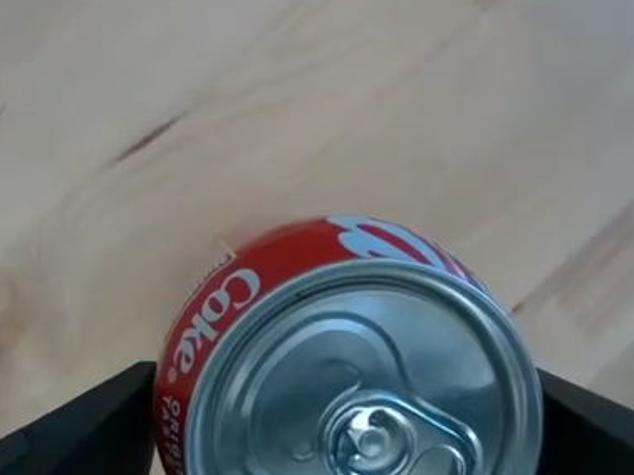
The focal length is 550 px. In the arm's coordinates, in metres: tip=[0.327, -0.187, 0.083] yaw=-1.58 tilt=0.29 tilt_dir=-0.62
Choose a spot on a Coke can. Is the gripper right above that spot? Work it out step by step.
Coke can: pixel (351, 401)
Spot straight below the gripper: (318, 384)
Offset right in the image ≈ -0.002 m
Offset up in the image ≈ 0.005 m (as if seen from straight overhead; perspective puts the point's pixel below the landing spot)
Image right, in the arm's axes = (cos(yaw), sin(yaw)) = (cos(-1.58), sin(-1.58)) = (-0.009, -1.000)
Image up, in the arm's axes = (-sin(yaw), cos(yaw)) = (1.000, -0.009)
Move = offset right × image right + offset up × image up = -0.002 × (-0.009, -1.000) + 0.005 × (1.000, -0.009) = (0.005, 0.002) m
Goal = tip + move = (0.327, -0.187) + (0.005, 0.002) = (0.332, -0.185) m
Distance to move = √(0.005² + 0.002²) = 0.005 m
Lined up (within 0.02 m)? 0.005 < 0.02, so yes
